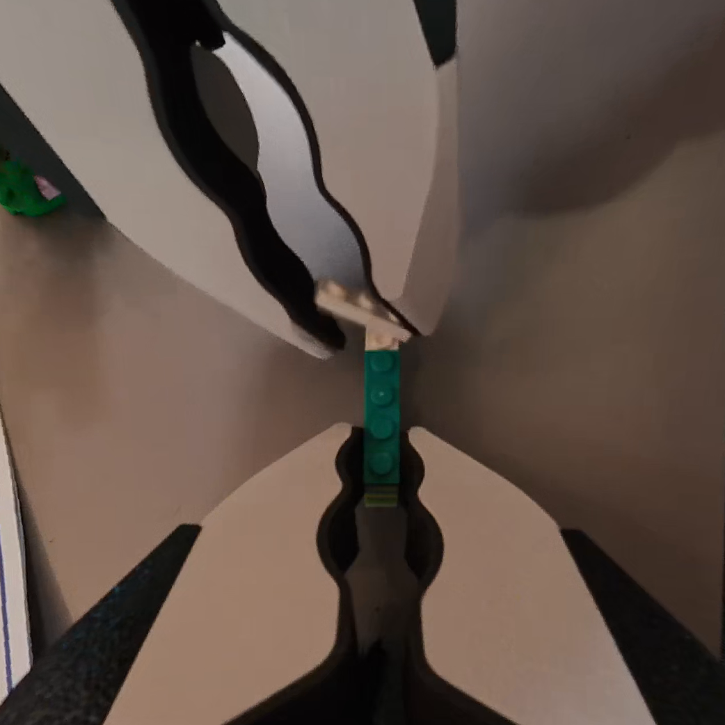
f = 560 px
Q: Can you tell how far the surface at [296, 15] is from the camera? Use a full sentence.
A: In camera coordinates, the surface at [296, 15] has a depth of 0.093 m.
Q: Ranking the surface at [73, 261] and the surface at [16, 653] by distance from the camera, which comes out farther? Use a full sentence.
A: Comparing the surface at [16, 653] and the surface at [73, 261], the more distant object is the surface at [73, 261].
Q: Depth of the surface at [114, 56] from the viewer? Use a full sentence.
A: From the lens, the surface at [114, 56] is about 0.100 m away.
Q: Which has the larger distance to the camera, the surface at [351, 282] or the surface at [569, 373]? Use a full sentence.
A: Out of the surface at [351, 282] and the surface at [569, 373], the one further from the camera is the surface at [351, 282].
